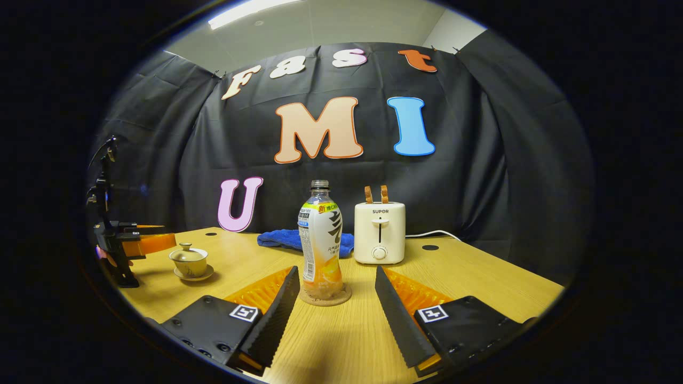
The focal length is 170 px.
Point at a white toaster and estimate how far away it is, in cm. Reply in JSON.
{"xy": [378, 217], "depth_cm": 36.7}
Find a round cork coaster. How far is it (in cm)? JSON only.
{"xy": [342, 295], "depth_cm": 23.6}
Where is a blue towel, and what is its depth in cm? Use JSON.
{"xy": [283, 238], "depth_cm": 47.9}
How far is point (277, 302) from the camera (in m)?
0.082
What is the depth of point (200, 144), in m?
0.787
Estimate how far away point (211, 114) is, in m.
0.768
